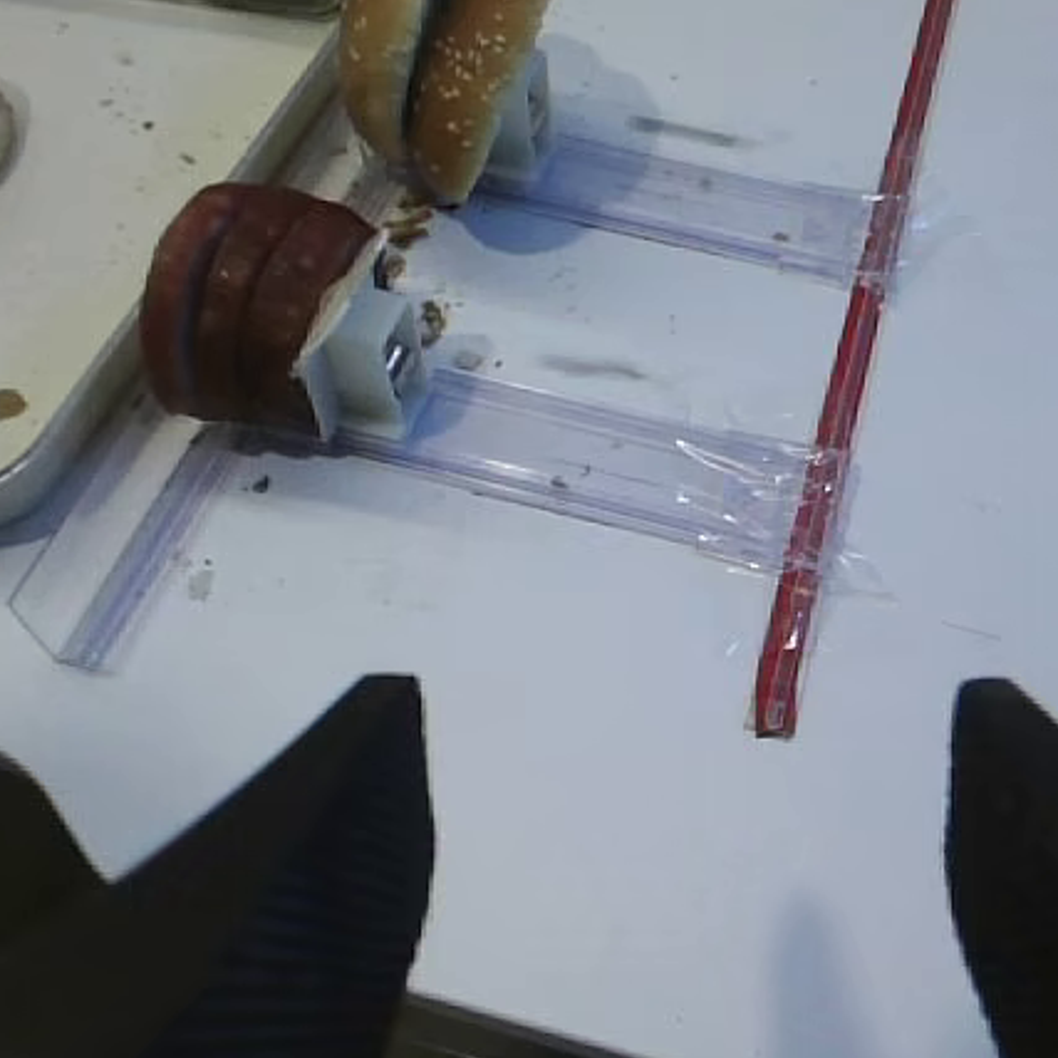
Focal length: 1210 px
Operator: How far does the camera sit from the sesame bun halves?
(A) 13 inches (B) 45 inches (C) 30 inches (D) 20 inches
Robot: (A)
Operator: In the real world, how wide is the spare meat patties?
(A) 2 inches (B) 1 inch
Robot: (A)
